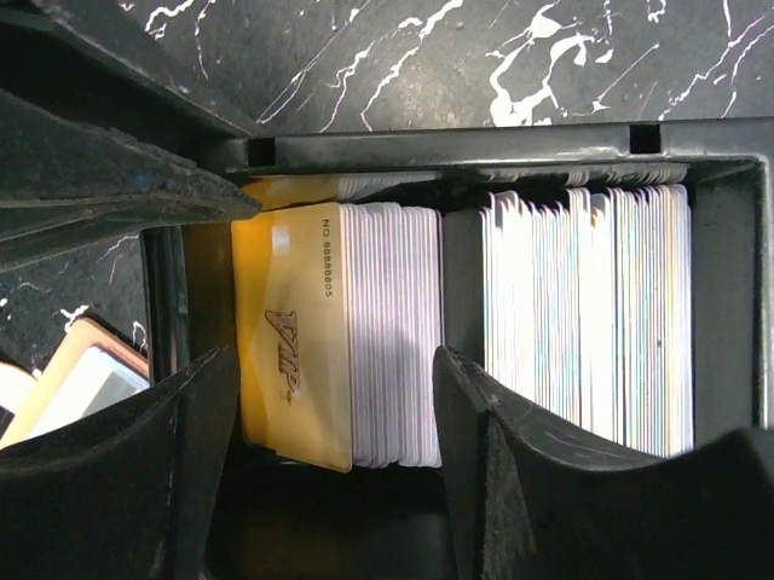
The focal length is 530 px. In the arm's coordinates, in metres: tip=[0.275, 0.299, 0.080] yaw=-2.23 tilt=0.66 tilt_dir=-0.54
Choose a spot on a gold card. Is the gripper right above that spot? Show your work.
Gold card: pixel (289, 268)
Going straight down, the gripper lands at: (340, 336)
Error right in the picture ~ -0.018 m
Error up in the picture ~ 0.020 m
Picture right, in the arm's axes = (cos(yaw), sin(yaw)) = (cos(-2.23), sin(-2.23)) = (-0.612, -0.790)
Picture up, in the arm's axes = (-sin(yaw), cos(yaw)) = (0.790, -0.612)
Move = error right * picture right + error up * picture up = -0.018 * (-0.612, -0.790) + 0.020 * (0.790, -0.612) = (0.027, 0.002) m
New position = tip + move = (0.275, 0.299) + (0.027, 0.002) = (0.302, 0.301) m
Distance to move = sqrt(0.027**2 + 0.002**2) = 0.027 m
Lined up (within 0.02 m)? 0.027 >= 0.02, so no
